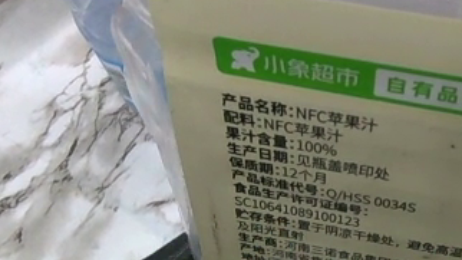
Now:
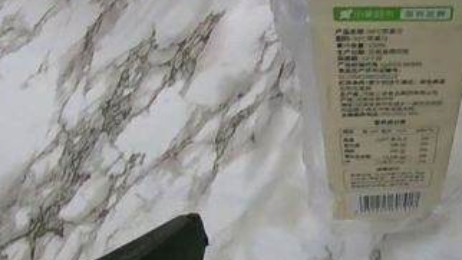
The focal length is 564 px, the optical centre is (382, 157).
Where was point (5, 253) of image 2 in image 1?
out of view
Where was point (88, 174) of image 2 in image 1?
out of view
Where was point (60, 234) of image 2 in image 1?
out of view
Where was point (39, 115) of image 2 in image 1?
out of view
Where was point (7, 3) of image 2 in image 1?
out of view
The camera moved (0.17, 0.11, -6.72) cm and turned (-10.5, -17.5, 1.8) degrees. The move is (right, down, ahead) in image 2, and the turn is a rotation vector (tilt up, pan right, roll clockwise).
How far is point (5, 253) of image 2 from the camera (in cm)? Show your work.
Same point in image 1: out of view, so can't triangulate
Estimated depth ≈ 37.7 cm
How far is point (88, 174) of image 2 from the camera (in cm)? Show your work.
Same point in image 1: out of view, so can't triangulate
Estimated depth ≈ 38.9 cm
